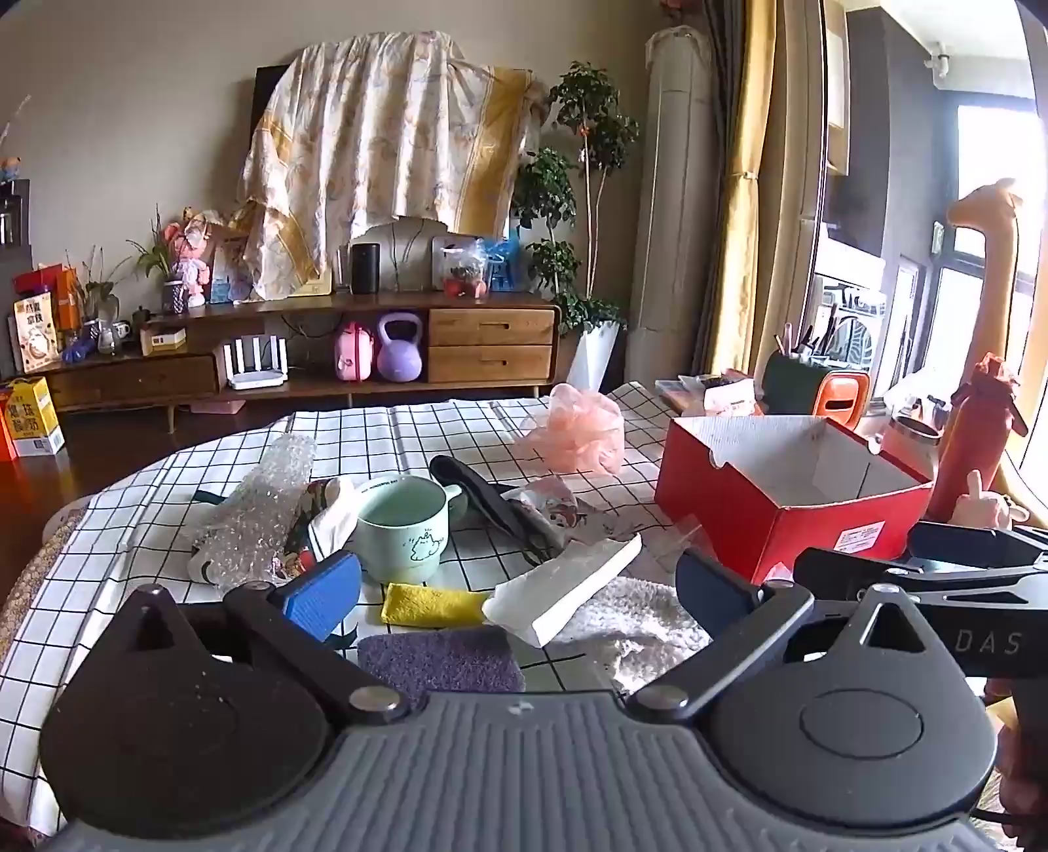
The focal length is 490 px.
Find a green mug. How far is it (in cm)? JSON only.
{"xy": [407, 531], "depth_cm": 37.6}
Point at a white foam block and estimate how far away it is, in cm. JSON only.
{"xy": [564, 590], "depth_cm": 34.6}
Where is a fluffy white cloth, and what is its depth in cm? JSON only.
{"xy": [642, 623], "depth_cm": 32.9}
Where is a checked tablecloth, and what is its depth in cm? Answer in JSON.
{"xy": [407, 433], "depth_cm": 70.5}
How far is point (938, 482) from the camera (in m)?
0.547
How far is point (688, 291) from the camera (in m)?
1.913
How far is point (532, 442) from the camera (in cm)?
64.3
